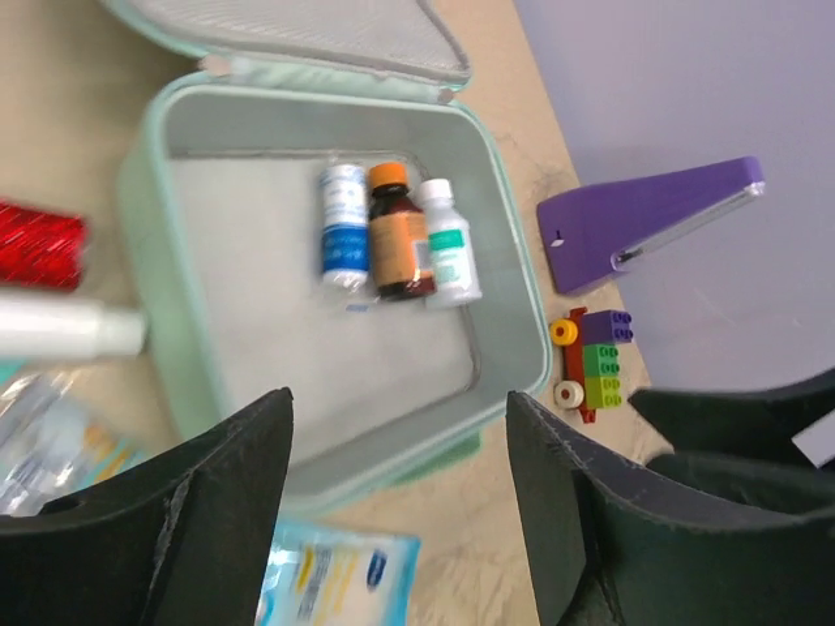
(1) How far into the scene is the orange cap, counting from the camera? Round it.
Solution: 37 centimeters
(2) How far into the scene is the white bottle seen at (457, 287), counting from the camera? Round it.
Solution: 39 centimeters
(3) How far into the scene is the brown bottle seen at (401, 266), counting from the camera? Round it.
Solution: 36 centimeters
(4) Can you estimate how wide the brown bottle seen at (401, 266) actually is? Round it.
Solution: 4 centimeters
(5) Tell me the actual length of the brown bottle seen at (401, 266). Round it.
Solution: 10 centimeters
